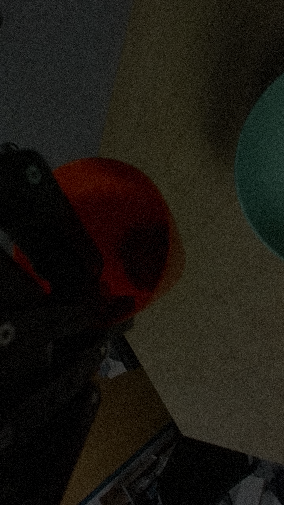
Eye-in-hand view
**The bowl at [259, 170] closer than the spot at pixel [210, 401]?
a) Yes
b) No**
a) Yes

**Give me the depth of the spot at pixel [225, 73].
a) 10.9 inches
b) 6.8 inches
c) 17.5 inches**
a) 10.9 inches

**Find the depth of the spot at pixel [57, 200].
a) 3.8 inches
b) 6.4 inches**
a) 3.8 inches

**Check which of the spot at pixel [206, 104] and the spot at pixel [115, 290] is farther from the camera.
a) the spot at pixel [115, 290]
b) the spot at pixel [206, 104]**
b) the spot at pixel [206, 104]

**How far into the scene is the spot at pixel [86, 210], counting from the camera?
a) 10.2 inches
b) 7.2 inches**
b) 7.2 inches

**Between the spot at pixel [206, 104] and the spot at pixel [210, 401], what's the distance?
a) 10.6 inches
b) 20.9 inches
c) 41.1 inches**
b) 20.9 inches

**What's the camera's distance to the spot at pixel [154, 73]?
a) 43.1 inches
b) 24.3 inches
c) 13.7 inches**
c) 13.7 inches

